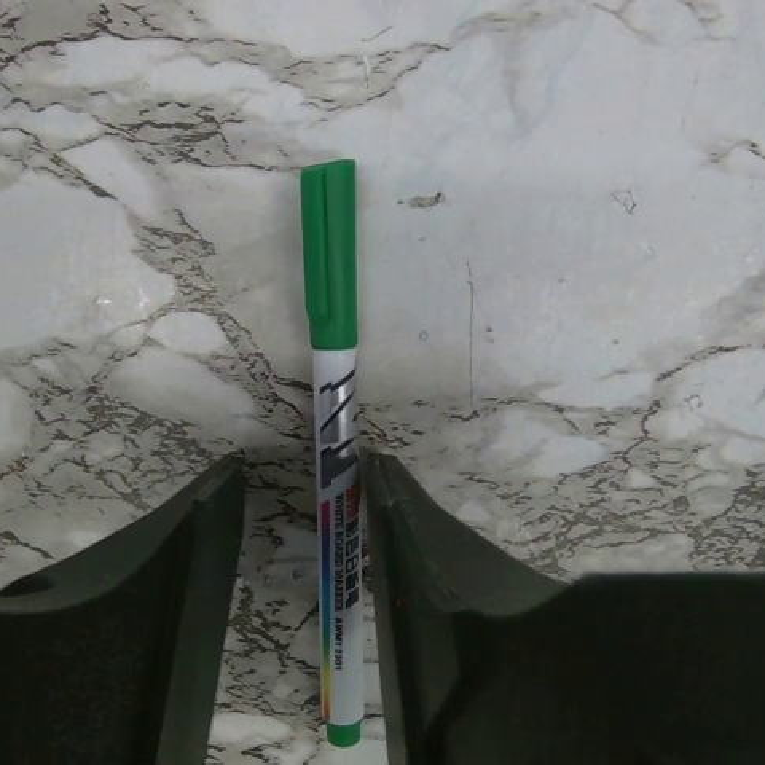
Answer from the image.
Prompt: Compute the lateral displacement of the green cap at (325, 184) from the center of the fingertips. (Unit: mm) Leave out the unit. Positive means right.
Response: +6

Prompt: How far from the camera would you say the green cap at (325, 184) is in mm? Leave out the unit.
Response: 131

